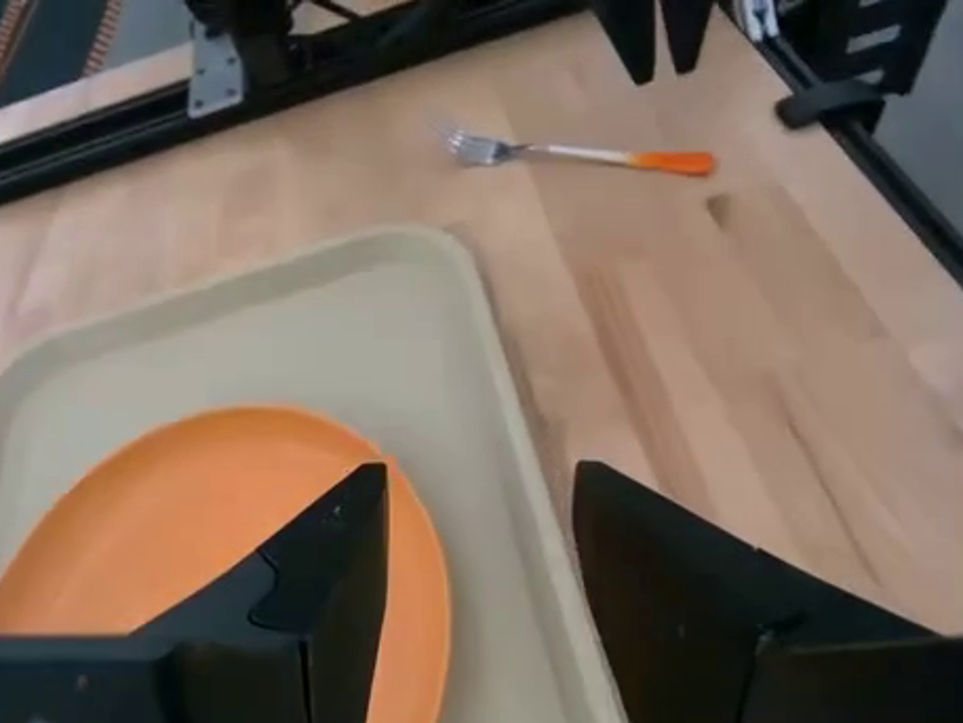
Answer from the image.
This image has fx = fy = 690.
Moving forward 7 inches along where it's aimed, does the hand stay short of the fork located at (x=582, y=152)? yes
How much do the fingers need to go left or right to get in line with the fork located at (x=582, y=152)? To line the gripper up with the fork located at (x=582, y=152), it needs to move 4.1 inches right.
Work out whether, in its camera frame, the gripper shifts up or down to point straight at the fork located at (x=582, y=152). Pointing the TCP at the fork located at (x=582, y=152) means moving it in the image up.
